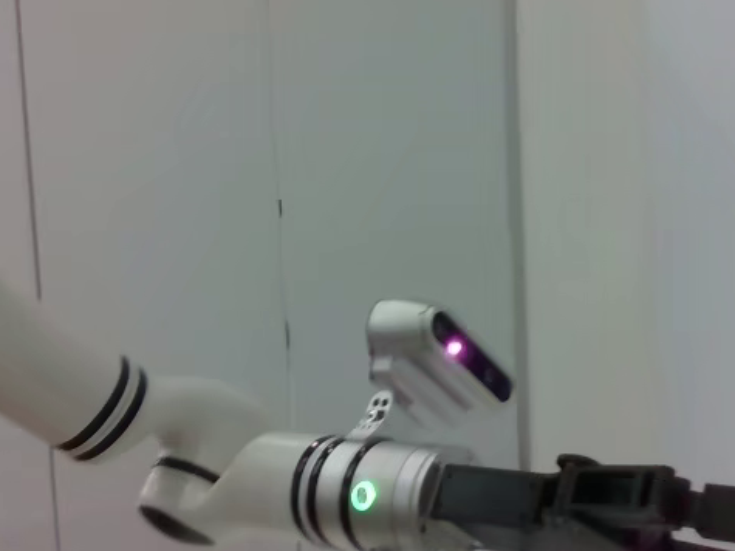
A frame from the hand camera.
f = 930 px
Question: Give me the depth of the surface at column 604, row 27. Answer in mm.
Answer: Roughly 1101 mm.

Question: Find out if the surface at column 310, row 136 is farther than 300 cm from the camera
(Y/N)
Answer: N

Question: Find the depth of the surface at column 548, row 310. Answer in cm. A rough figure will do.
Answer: It's 133 cm away.

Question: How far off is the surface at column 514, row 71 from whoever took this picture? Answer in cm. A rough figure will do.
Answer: About 143 cm from the camera.

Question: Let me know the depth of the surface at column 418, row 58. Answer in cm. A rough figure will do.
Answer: The depth is 146 cm.

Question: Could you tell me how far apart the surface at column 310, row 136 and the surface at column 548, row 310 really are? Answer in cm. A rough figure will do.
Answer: The distance is about 46 cm.

